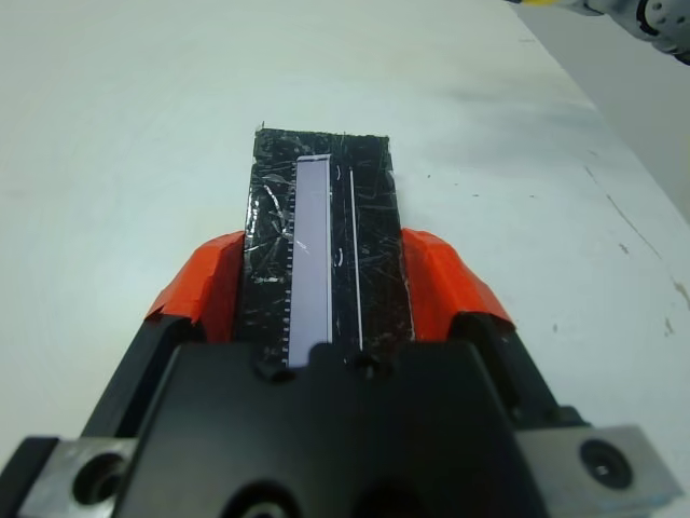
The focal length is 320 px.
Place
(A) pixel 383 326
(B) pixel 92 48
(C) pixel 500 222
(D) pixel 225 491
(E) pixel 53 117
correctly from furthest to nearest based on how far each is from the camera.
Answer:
(B) pixel 92 48
(E) pixel 53 117
(C) pixel 500 222
(A) pixel 383 326
(D) pixel 225 491

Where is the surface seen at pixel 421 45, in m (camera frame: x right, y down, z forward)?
(0.100, -0.237, 0.338)

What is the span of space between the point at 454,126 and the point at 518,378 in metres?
0.234

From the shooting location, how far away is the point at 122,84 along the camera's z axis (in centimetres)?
27.6

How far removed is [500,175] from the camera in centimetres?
21.5

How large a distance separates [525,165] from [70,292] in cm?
28.2

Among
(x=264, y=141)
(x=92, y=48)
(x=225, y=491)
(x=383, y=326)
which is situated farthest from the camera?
(x=92, y=48)

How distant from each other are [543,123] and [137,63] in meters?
0.362

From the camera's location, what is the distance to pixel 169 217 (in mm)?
186

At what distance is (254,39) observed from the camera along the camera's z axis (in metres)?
0.338

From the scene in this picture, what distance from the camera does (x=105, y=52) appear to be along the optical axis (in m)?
0.316

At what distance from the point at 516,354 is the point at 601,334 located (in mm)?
118

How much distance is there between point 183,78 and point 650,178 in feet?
1.221

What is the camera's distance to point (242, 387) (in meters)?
0.053

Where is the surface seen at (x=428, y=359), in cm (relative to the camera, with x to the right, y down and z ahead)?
(1.8, 1.5, 5.7)

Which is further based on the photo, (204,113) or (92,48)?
(92,48)

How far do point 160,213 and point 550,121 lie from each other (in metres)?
0.297

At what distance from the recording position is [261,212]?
0.128m

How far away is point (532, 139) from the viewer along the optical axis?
0.241 metres

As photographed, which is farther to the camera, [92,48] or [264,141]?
[92,48]

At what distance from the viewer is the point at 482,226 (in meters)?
0.187

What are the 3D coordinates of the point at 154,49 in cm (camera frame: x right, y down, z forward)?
(-17.1, -22.3, 32.0)

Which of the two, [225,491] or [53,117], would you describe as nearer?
[225,491]
